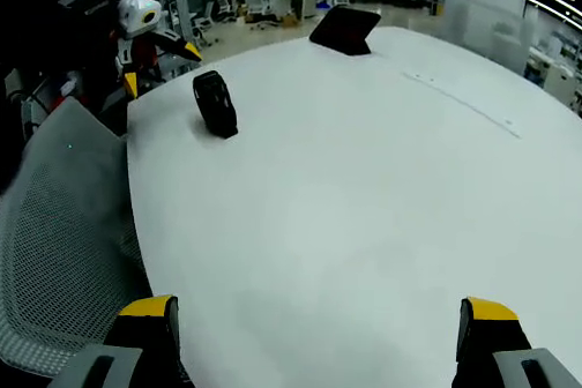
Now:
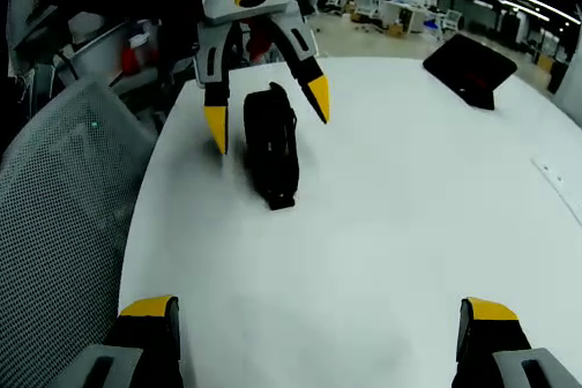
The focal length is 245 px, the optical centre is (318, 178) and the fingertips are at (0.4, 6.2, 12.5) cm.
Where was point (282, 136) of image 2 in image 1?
[222, 95]
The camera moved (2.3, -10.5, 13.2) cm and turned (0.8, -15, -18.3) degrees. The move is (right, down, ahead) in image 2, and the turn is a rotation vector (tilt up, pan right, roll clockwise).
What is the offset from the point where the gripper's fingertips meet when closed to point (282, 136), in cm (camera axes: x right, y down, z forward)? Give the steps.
In image 1: (222, 95)
Lens distortion: too large to triangulate
Depth ≈ 21.5 cm
Right of the camera = (x - centre x) * depth / focal length = (282 - 318) * 21.5 / 245 = -3.2 cm
Down from the camera = (y - centre y) * depth / focal length = (136 - 178) * 21.5 / 245 = -3.7 cm
From the fingertips = (right, down, depth) - fingertips = (-3.2, -3.7, 21.5) - (0.4, 6.2, 12.5) = (-3.6, -9.9, 9.0) cm
Between the fingers? no
